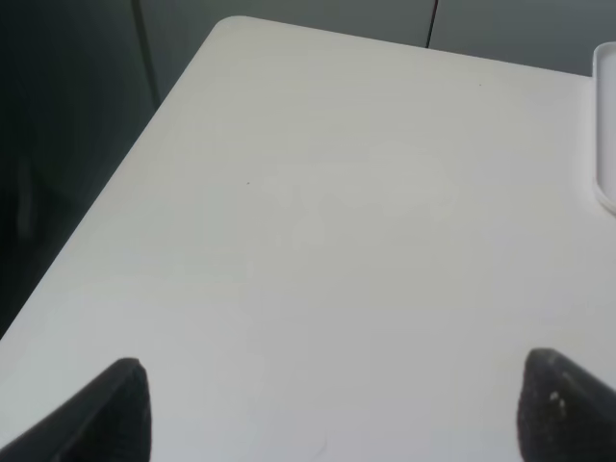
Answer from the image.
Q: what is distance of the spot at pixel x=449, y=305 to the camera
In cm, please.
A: The spot at pixel x=449, y=305 sits about 40.0 cm away.
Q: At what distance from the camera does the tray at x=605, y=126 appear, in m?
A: Close to 0.531 m.
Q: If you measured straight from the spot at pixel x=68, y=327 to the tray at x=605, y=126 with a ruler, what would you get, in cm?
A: Around 47.4 cm, point to point.
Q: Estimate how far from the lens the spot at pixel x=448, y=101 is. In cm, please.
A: Depth: 54.4 cm.
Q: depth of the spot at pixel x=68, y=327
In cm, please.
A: It's about 37.4 cm away.
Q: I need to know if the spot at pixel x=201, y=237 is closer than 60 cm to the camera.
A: yep
